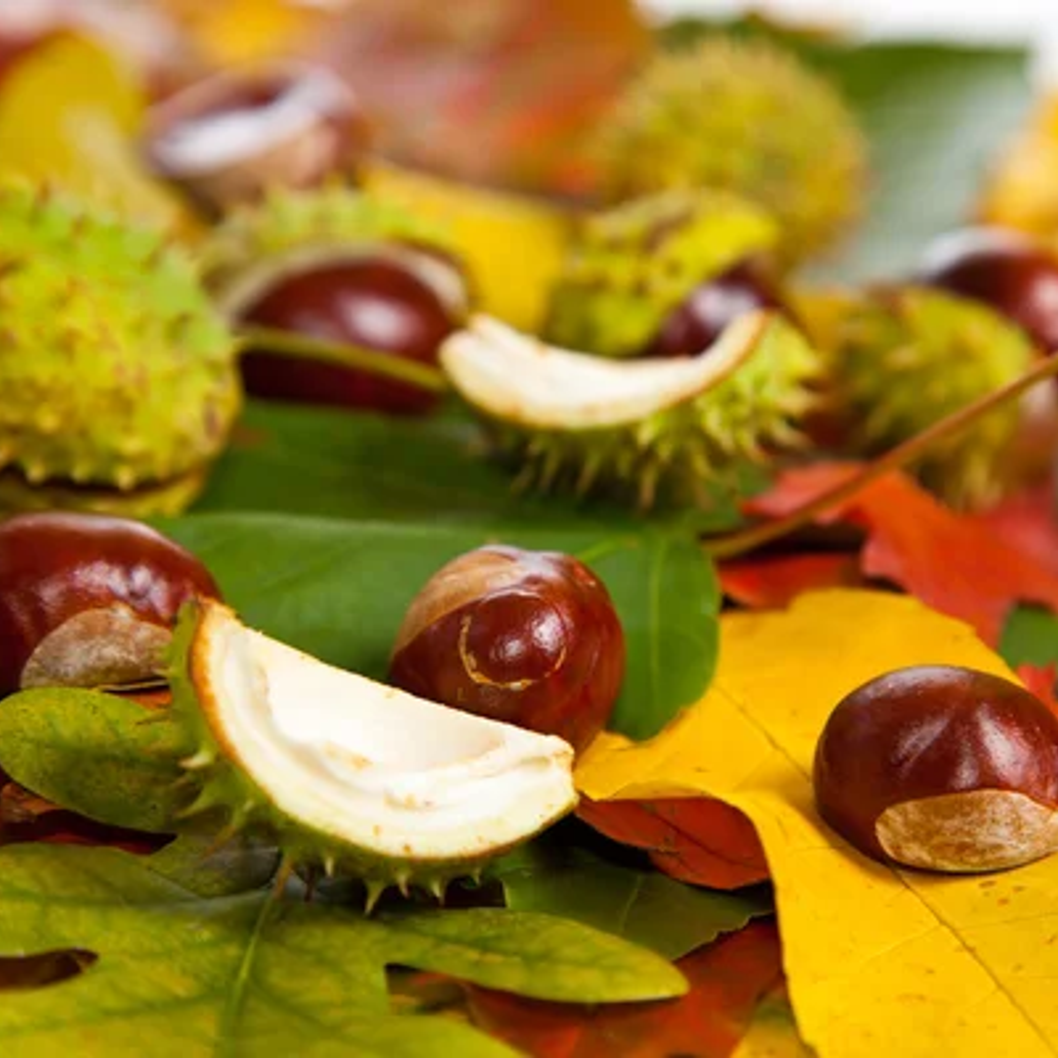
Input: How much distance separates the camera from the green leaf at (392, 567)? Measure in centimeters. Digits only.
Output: 32
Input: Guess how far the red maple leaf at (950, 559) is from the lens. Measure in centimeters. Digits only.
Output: 35
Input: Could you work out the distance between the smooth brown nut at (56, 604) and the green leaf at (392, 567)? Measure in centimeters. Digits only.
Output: 4
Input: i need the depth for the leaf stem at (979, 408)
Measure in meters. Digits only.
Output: 0.31
